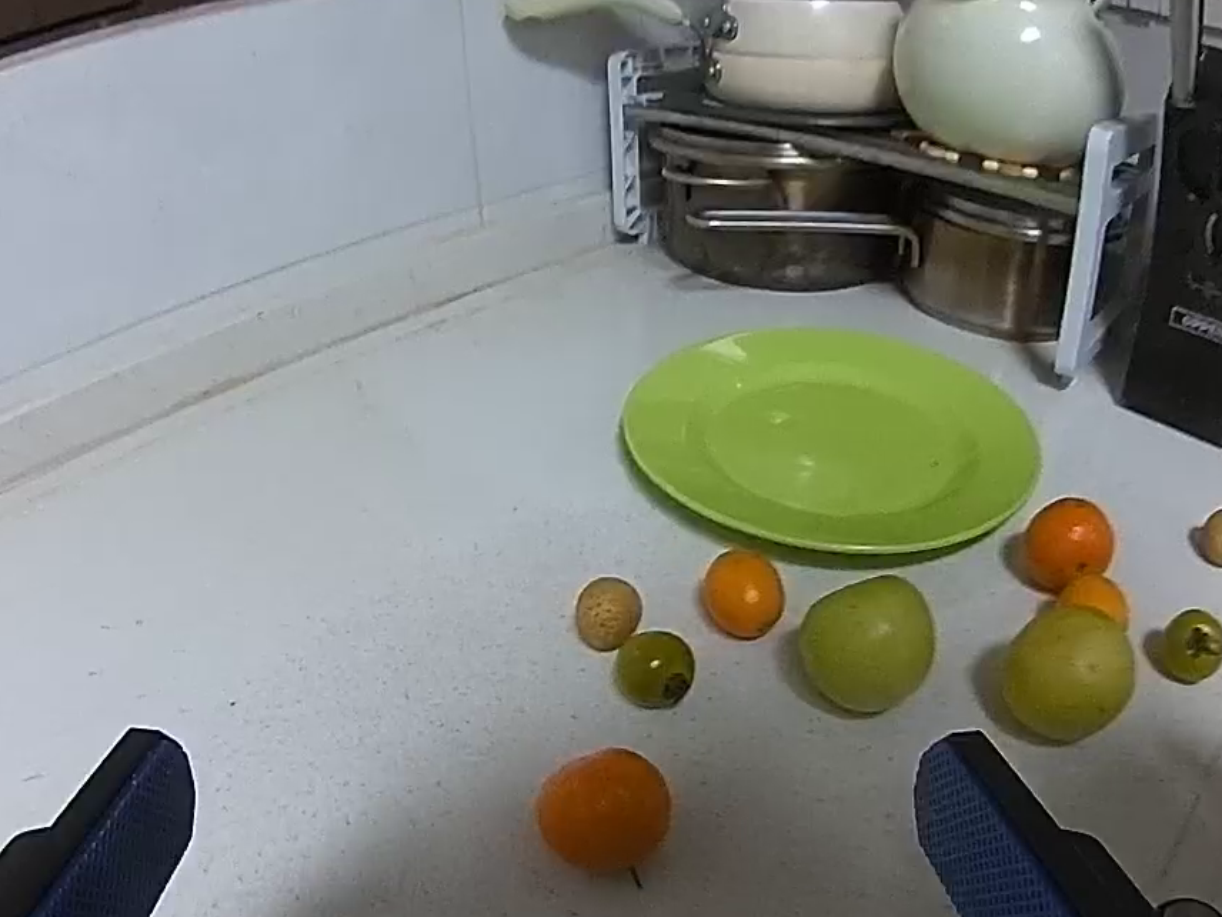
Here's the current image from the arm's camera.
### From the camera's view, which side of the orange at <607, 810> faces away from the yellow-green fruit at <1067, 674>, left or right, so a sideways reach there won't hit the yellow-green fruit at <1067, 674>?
Left

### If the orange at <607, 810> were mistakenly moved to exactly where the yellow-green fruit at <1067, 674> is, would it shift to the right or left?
Right

